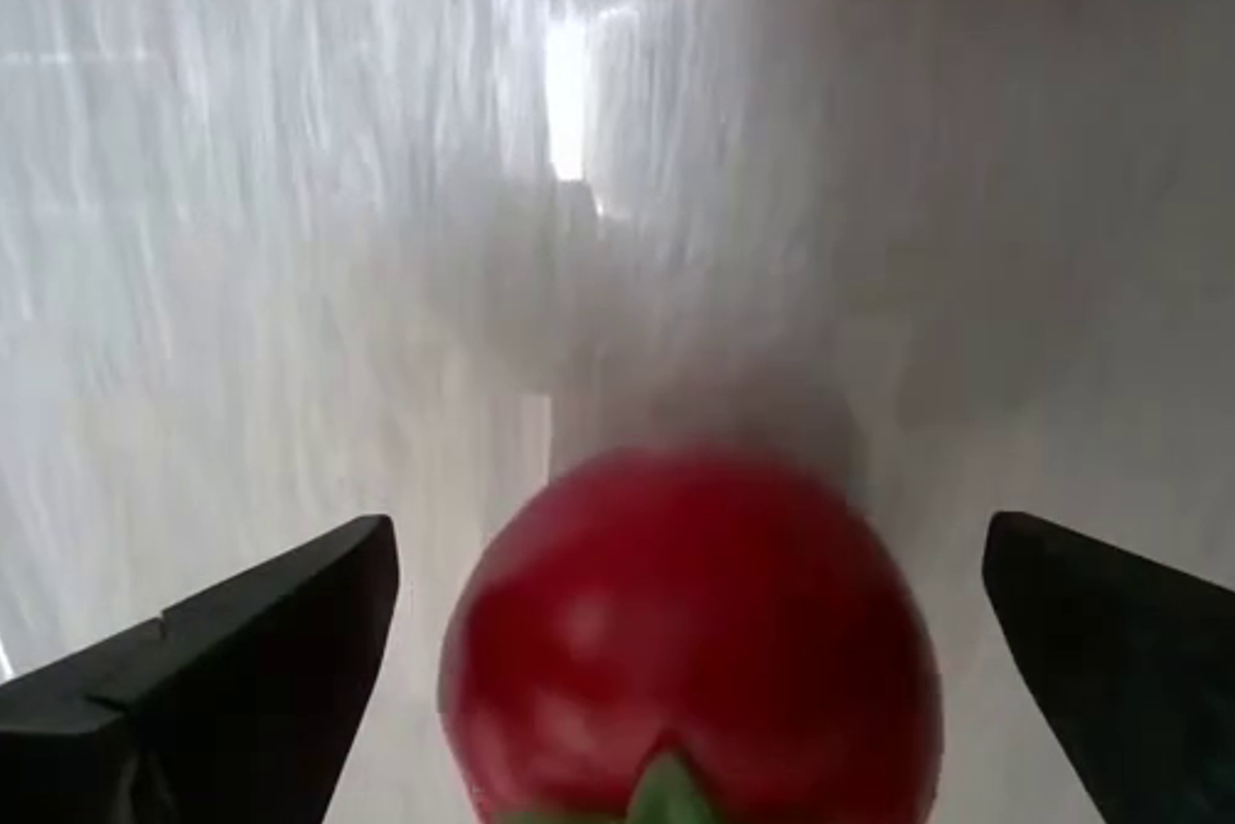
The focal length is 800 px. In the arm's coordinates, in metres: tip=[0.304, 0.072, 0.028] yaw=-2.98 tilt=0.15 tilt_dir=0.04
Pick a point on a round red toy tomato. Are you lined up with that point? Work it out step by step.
Round red toy tomato: at (690, 643)
Spot straight below the gripper: (691, 554)
Offset right in the picture ~ 0.001 m
Offset up in the picture ~ 0.000 m
Picture right, in the arm's axes = (cos(yaw), sin(yaw)) = (cos(-2.98), sin(-2.98)) = (-0.987, -0.161)
Picture up, in the arm's axes = (-sin(yaw), cos(yaw)) = (0.161, -0.987)
Move = offset right * picture right + offset up * picture up = 0.001 * (-0.987, -0.161) + 0.000 * (0.161, -0.987) = (-0.001, 0.000) m
Goal = tip + move = (0.304, 0.072) + (-0.001, 0.000) = (0.303, 0.072) m
Length of the move = sqrt((-0.001)**2 + 0.000**2) = 0.001 m
Lined up (within 0.02 m)? 0.001 < 0.02, so yes
